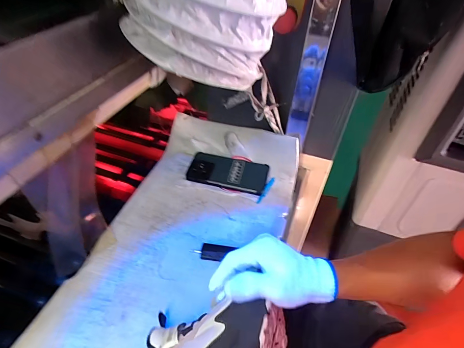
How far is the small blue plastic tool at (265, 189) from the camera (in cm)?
60.9
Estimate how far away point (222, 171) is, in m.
0.624
